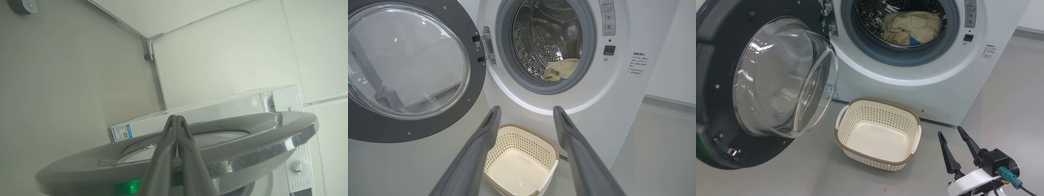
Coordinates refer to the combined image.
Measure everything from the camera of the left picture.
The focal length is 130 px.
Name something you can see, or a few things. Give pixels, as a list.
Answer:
- blue label sticker [122,133]

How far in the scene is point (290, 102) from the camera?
14.63 inches
